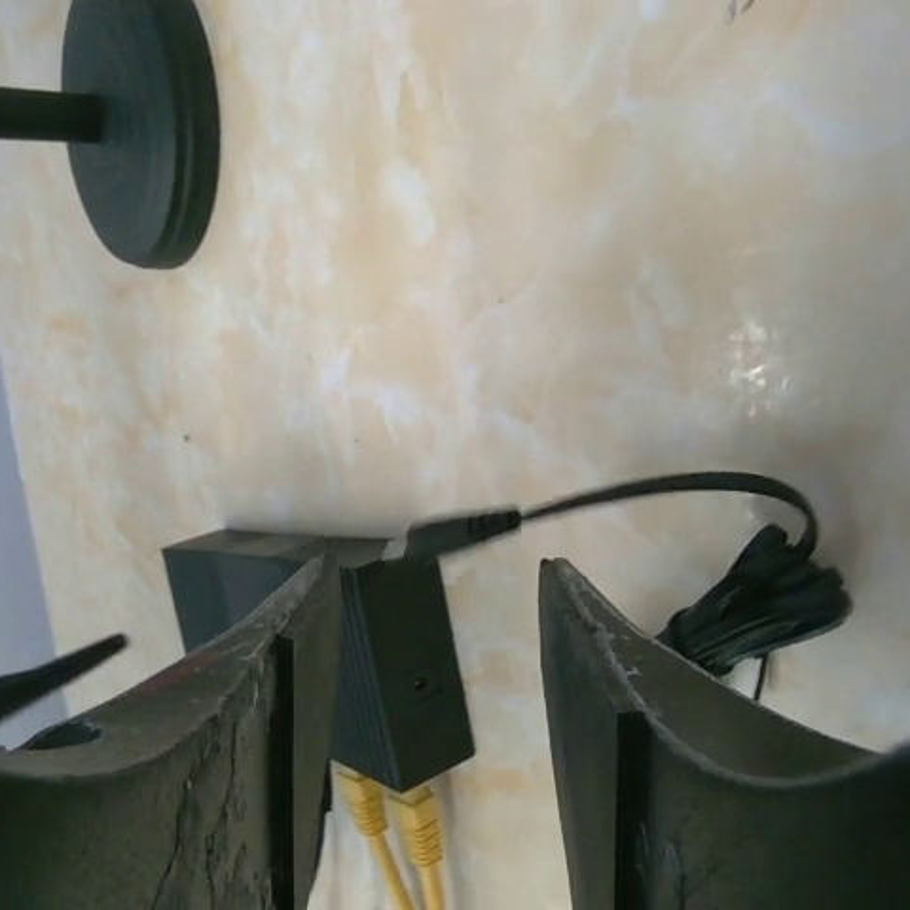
Estimate from the photo: is the yellow plug near (418, 819) more than 80 millimetres from the gripper's fingertips in a straight line?
yes

Is the straight-line distance from the robot's fingertips to the ribbed black switch box near (402, 728) at most 220 millimetres?
yes

